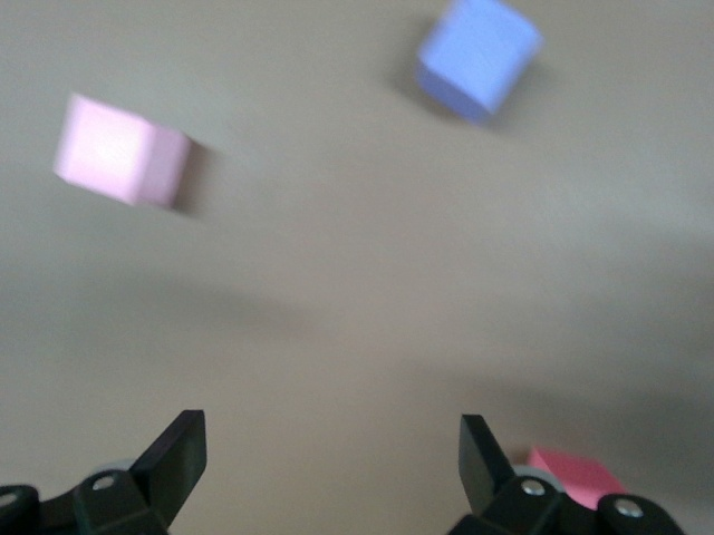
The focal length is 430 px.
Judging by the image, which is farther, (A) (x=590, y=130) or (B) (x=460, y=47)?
(A) (x=590, y=130)

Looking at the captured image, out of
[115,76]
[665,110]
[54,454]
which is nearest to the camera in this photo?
[665,110]

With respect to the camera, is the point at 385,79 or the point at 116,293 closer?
the point at 385,79

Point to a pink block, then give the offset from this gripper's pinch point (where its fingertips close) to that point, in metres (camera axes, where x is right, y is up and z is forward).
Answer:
(121,152), offset (-0.170, 0.153, 0.159)

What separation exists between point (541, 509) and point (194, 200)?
36.4 cm

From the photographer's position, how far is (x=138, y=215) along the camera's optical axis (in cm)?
38.9

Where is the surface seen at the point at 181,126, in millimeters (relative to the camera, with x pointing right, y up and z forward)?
(-157, 128, 377)

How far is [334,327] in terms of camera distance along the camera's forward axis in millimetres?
390

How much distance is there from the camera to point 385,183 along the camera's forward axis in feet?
1.223

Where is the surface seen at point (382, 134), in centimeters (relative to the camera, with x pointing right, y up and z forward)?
(1.8, 11.8, 36.8)

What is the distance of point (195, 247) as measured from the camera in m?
0.389

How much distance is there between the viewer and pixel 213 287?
392 millimetres

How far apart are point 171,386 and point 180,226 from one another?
15.1 cm

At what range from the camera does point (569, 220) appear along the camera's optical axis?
0.367 metres

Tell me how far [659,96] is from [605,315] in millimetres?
187

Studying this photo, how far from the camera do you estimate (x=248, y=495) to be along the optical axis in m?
0.414

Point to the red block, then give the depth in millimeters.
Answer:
[575,476], 357 millimeters

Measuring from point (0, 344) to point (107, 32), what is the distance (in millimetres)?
308

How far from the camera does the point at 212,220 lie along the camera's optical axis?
1.263 feet
